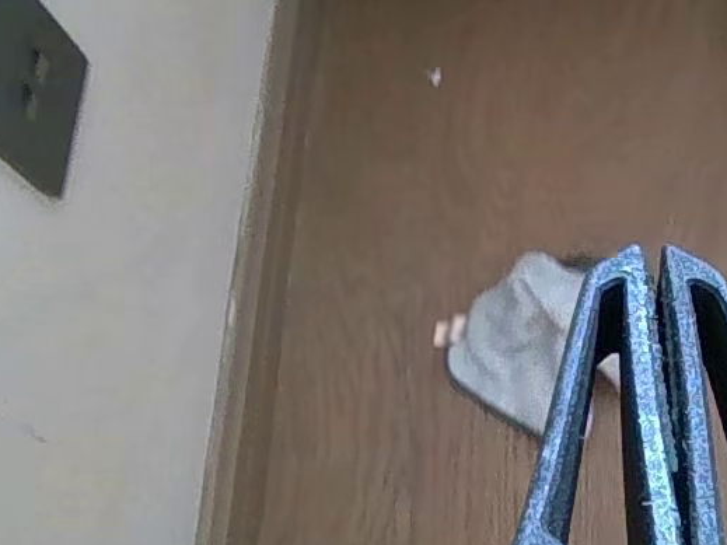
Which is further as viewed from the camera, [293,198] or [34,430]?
[293,198]

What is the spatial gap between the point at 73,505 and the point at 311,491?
0.244 metres

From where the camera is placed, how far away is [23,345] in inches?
18.71

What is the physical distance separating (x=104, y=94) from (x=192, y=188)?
4.65 inches

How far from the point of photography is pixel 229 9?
2.393 ft

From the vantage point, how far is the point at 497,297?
0.727 meters

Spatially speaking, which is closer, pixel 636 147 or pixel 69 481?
pixel 69 481

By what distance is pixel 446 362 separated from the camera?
0.747 meters

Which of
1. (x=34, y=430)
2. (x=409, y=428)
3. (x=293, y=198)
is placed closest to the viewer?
(x=34, y=430)

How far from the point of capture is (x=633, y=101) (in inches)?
31.66

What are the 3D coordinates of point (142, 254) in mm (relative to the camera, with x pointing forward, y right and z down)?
(592, -128, -10)

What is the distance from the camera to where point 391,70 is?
872 mm

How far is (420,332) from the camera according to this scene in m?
0.761

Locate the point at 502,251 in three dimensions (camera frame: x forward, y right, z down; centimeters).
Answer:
(77.5, 11.7, -1.8)

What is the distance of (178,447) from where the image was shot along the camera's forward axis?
2.087 ft

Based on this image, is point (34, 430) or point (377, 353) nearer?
point (34, 430)

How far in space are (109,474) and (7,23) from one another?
0.242 metres

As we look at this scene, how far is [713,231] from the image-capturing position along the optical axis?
2.422 feet

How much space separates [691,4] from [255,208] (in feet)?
1.444

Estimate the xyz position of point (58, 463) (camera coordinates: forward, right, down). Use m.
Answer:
(0.502, -0.150, 0.097)

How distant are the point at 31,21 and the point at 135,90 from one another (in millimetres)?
107

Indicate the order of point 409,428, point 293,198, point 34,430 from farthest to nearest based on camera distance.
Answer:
point 293,198 → point 409,428 → point 34,430

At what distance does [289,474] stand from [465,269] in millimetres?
217
